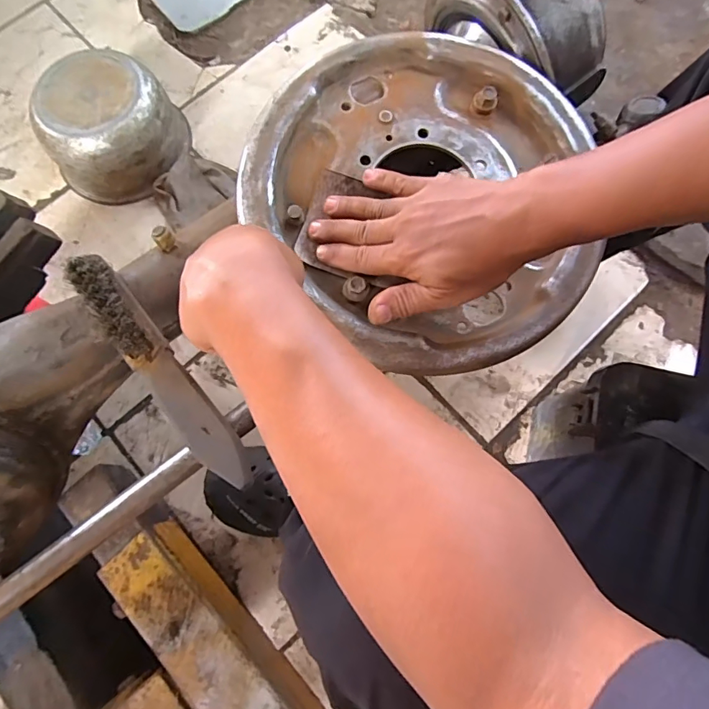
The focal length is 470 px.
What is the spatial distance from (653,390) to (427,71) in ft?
1.28

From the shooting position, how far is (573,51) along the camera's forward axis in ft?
1.43

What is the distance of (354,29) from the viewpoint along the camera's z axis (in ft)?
2.90

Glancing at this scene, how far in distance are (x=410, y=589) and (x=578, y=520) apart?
0.15 metres

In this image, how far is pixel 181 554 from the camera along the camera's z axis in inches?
20.75

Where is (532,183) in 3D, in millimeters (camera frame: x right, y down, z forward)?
(113, -109, 297)

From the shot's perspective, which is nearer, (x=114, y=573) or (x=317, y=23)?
(x=114, y=573)

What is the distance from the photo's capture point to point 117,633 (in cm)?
58.4

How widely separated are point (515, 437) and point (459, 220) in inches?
18.23

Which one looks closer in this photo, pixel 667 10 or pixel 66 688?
pixel 66 688

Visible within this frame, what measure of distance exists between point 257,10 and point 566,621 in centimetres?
109.2

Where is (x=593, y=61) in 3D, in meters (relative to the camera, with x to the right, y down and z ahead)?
(0.231, -0.284, 0.453)

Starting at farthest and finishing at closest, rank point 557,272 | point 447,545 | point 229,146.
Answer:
point 229,146, point 557,272, point 447,545

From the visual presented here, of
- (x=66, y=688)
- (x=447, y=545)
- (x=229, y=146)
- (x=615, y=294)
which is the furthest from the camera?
(x=229, y=146)

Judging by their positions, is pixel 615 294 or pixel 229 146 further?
pixel 229 146

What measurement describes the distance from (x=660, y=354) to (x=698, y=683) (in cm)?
69.0

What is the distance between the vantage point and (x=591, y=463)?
12.11 inches

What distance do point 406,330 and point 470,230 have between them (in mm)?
94

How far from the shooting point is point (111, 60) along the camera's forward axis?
2.371 feet

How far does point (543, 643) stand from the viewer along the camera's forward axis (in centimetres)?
15.0

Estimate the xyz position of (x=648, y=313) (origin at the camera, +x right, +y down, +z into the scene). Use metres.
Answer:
(0.458, -0.063, 0.728)

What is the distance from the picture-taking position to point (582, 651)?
0.15 meters

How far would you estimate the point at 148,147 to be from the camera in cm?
73.8
